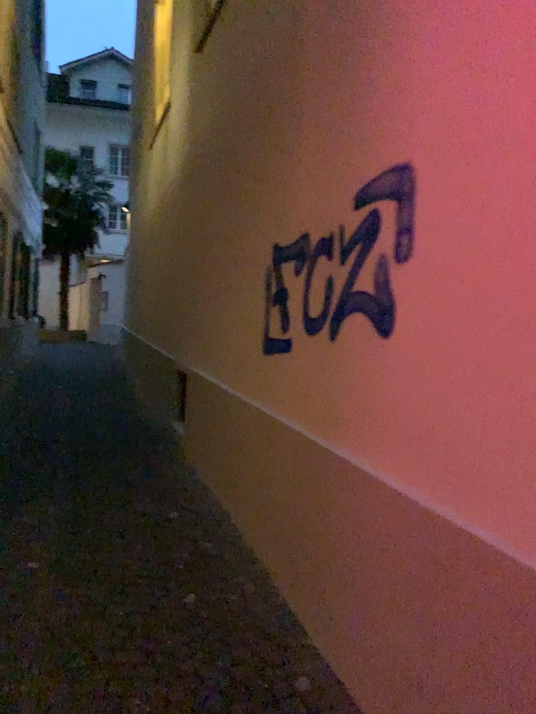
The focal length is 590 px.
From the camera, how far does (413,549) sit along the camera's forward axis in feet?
5.55

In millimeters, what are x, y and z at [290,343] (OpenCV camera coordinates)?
(111, -29, 2818)

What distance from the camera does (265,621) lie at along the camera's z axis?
2.47 metres

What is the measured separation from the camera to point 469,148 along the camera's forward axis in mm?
1560

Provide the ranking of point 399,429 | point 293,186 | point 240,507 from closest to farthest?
point 399,429, point 293,186, point 240,507

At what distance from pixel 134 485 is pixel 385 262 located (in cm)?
286

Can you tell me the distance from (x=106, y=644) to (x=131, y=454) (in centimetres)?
266

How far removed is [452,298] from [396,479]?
0.61 metres

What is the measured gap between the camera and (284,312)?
115 inches

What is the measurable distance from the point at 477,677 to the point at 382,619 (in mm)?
458

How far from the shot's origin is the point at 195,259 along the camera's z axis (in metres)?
4.93

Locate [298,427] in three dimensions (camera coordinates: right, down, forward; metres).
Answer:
(0.14, 0.34, 2.63)

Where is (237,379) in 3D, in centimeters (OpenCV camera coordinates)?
(-18, 19, 365)

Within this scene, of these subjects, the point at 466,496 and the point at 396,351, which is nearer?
the point at 466,496

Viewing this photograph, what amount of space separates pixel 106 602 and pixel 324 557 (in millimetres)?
1033

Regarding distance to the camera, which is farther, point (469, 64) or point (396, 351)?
point (396, 351)

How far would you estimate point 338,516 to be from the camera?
2.19 m

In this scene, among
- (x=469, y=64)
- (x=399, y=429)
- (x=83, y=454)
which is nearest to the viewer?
(x=469, y=64)

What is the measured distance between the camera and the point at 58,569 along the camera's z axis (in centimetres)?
293

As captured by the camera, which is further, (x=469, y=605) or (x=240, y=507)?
(x=240, y=507)

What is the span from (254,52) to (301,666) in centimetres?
326

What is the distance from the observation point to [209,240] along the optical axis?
4.53 metres

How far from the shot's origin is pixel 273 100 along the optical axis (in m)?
3.18
